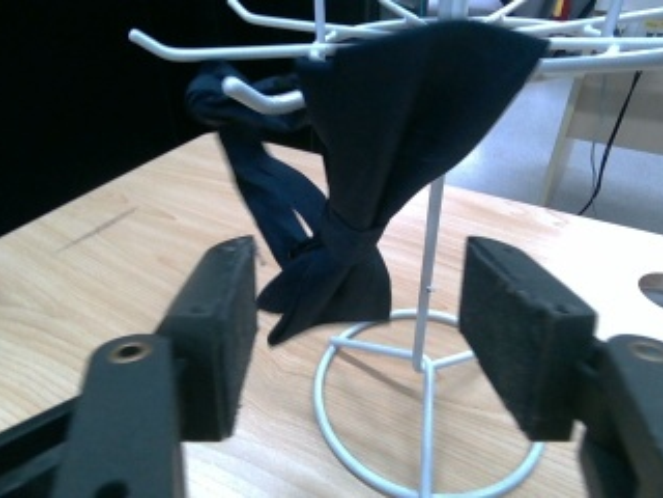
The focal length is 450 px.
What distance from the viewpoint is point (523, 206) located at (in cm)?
44.8

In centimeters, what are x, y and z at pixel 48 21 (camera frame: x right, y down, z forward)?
(-62.8, -50.4, 98.2)

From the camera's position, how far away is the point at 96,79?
1120 mm

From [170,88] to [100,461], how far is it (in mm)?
1456

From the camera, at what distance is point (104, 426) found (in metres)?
0.052

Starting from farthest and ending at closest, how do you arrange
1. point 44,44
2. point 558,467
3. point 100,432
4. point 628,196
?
point 628,196, point 44,44, point 558,467, point 100,432

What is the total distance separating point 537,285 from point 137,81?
1366 millimetres

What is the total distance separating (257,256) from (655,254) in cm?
34.0

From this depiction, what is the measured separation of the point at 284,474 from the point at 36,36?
1123mm

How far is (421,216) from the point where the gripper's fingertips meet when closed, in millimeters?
337

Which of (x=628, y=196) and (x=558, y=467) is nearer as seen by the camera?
(x=558, y=467)

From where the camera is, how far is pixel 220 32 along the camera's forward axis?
1.327 m

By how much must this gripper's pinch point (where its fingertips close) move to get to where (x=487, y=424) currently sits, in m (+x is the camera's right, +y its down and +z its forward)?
(0.083, 0.095, 0.148)

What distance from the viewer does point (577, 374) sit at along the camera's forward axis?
2.87 inches

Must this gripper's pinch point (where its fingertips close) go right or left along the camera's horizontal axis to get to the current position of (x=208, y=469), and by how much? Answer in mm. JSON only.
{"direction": "left", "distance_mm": 74}

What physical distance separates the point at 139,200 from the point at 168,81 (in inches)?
39.26

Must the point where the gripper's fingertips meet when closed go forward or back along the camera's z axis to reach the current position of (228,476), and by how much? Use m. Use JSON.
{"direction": "forward", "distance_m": 0.126}

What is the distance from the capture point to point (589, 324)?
71mm

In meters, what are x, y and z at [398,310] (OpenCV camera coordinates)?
(0.049, 0.044, 0.327)

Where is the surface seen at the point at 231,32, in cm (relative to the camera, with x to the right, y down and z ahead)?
(-29.8, -64.3, 132.6)

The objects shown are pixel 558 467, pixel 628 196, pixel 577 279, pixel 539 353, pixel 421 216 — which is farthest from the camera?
pixel 628 196

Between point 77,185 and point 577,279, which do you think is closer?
point 577,279

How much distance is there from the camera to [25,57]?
3.164ft

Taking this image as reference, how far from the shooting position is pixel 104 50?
3.655 ft

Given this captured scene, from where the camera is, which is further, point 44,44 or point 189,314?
point 44,44

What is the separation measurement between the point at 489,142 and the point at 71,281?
2070mm

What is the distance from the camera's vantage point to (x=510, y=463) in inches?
9.49
